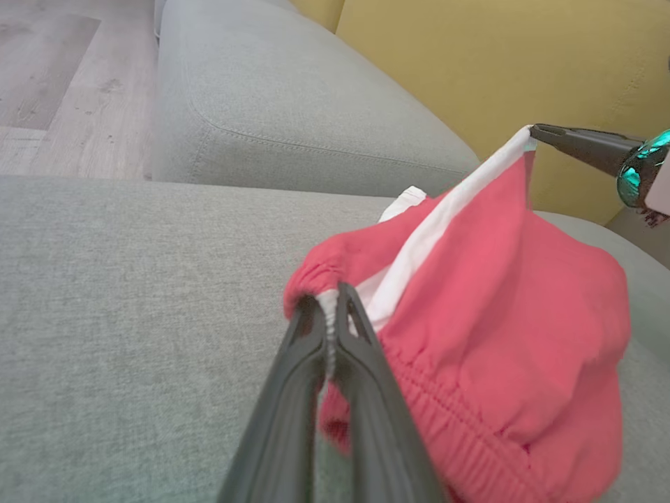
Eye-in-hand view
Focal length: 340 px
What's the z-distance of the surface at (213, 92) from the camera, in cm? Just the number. 46.0
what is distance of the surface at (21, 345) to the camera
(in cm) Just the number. 11.7
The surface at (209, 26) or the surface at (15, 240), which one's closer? surface at (15, 240)
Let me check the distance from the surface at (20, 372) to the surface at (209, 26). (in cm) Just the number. 76.5
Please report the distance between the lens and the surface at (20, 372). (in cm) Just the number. 11.0
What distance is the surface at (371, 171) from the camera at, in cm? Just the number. 51.2
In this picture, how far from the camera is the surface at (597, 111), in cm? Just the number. 55.5
